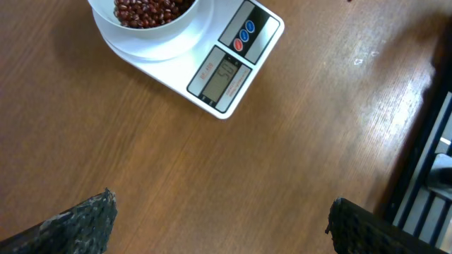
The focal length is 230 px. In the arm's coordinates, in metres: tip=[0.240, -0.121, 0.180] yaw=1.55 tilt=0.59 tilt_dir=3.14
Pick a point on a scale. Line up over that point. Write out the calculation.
Scale: at (206, 62)
Going straight down, the gripper lands at: (226, 175)
Offset right in the picture ≈ -0.025 m
Offset up in the picture ≈ 0.137 m
Picture right, in the arm's axes = (cos(yaw), sin(yaw)) = (cos(1.55), sin(1.55)) = (0.021, 1.000)
Picture up, in the arm's axes = (-sin(yaw), cos(yaw)) = (-1.000, 0.021)
Move = offset right · picture right + offset up · picture up = -0.025 · (0.021, 1.000) + 0.137 · (-1.000, 0.021) = (-0.138, -0.022) m
Target = tip + move = (0.240, -0.121) + (-0.138, -0.022) = (0.102, -0.143) m
Length of the move = √((-0.138)² + (-0.022)²) = 0.140 m
Lined up before the move (within 0.02 m)? 0.140 ≥ 0.02, so no
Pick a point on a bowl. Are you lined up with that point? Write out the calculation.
Bowl: at (167, 31)
Going straight down, the gripper lands at: (226, 175)
Offset right in the picture ≈ -0.060 m
Offset up in the picture ≈ 0.148 m
Picture right, in the arm's axes = (cos(yaw), sin(yaw)) = (cos(1.55), sin(1.55)) = (0.021, 1.000)
Picture up, in the arm's axes = (-sin(yaw), cos(yaw)) = (-1.000, 0.021)
Move = offset right · picture right + offset up · picture up = -0.060 · (0.021, 1.000) + 0.148 · (-1.000, 0.021) = (-0.149, -0.057) m
Target = tip + move = (0.240, -0.121) + (-0.149, -0.057) = (0.091, -0.178) m
Length of the move = √((-0.149)² + (-0.057)²) = 0.160 m
Lined up (within 0.02 m)? 0.160 ≥ 0.02, so no
